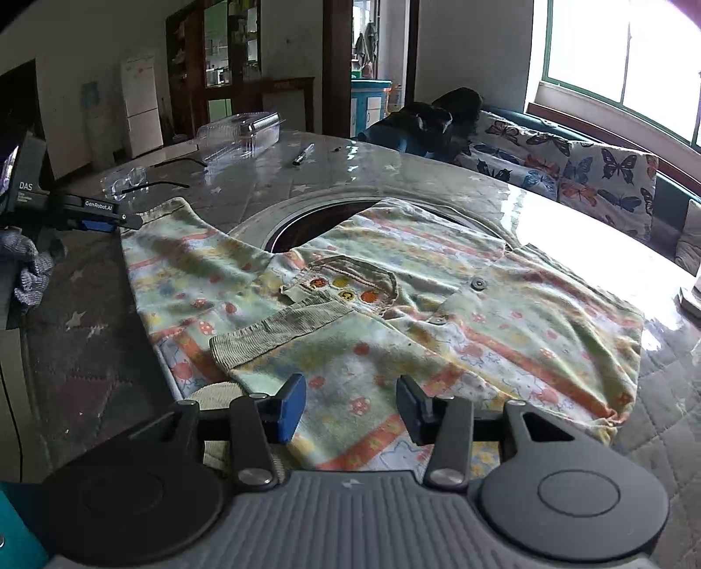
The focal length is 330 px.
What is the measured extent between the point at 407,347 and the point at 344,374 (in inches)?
1.66

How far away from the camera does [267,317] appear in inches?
9.19

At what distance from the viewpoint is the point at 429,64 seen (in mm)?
1701

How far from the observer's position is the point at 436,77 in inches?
68.31

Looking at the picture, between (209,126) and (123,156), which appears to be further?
(123,156)

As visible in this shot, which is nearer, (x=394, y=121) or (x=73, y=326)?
(x=73, y=326)

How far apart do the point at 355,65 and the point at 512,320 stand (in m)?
4.095

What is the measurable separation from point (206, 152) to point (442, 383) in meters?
0.593

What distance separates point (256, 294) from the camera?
0.817ft

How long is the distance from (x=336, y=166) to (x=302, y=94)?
249.0 centimetres

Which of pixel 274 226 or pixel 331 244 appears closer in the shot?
pixel 331 244

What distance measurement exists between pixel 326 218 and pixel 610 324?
1.059 feet

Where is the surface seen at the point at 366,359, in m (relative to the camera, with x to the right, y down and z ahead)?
(0.009, 0.032, 0.185)

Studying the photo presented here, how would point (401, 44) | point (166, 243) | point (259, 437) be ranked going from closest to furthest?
point (259, 437) → point (166, 243) → point (401, 44)

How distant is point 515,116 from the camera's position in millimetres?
1505

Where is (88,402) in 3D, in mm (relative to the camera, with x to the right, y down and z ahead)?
(-183, 69, 165)

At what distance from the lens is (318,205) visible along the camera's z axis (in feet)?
1.288

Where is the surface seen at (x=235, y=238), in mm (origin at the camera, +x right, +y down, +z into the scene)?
(-125, -71, 331)

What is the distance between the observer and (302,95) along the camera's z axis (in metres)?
2.398

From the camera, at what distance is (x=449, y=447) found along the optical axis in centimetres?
6.6

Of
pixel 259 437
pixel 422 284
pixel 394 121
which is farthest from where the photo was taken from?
pixel 394 121

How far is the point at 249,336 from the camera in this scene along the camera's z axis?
8.17 inches

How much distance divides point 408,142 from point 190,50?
154.12 inches
